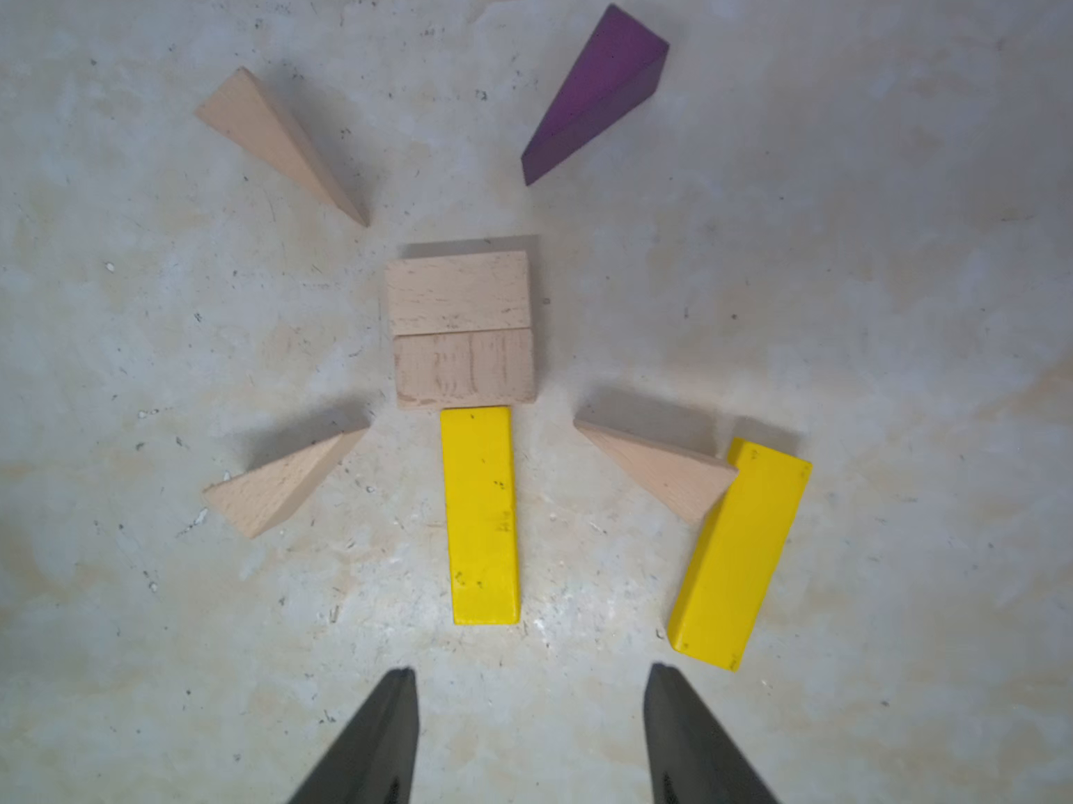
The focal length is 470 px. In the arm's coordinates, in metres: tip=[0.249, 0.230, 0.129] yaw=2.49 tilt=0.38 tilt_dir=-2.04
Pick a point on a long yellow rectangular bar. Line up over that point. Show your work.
Long yellow rectangular bar: pixel (483, 515)
Where the gripper would land: (557, 494)
Error right in the image: about -0.031 m
Error up in the image: about -0.005 m
Image right, in the arm's axes = (cos(yaw), sin(yaw)) = (cos(2.49), sin(2.49)) = (-0.795, 0.606)
Image up, in the arm's axes = (-sin(yaw), cos(yaw)) = (-0.606, -0.795)
Move = error right * image right + error up * image up = -0.031 * (-0.795, 0.606) + (-0.005) * (-0.606, -0.795) = (0.028, -0.015) m
Goal = tip + move = (0.249, 0.230) + (0.028, -0.015) = (0.277, 0.215) m
Length of the move = sqrt(0.028^2 + (-0.015)^2) = 0.032 m
Lined up before moving (within 0.02 m)? 0.032 >= 0.02, so no
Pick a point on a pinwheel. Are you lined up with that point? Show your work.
Pinwheel: pixel (464, 373)
Where the gripper would land: (557, 494)
Error right in the image: about -0.039 m
Error up in the image: about 0.052 m
Image right, in the arm's axes = (cos(yaw), sin(yaw)) = (cos(2.49), sin(2.49)) = (-0.795, 0.606)
Image up, in the arm's axes = (-sin(yaw), cos(yaw)) = (-0.606, -0.795)
Move = error right * image right + error up * image up = -0.039 * (-0.795, 0.606) + 0.052 * (-0.606, -0.795) = (-0.001, -0.065) m
Goal = tip + move = (0.249, 0.230) + (-0.001, -0.065) = (0.248, 0.165) m
Length of the move = sqrt((-0.001)^2 + (-0.065)^2) = 0.065 m
Lined up (within 0.02 m)? 0.065 >= 0.02, so no
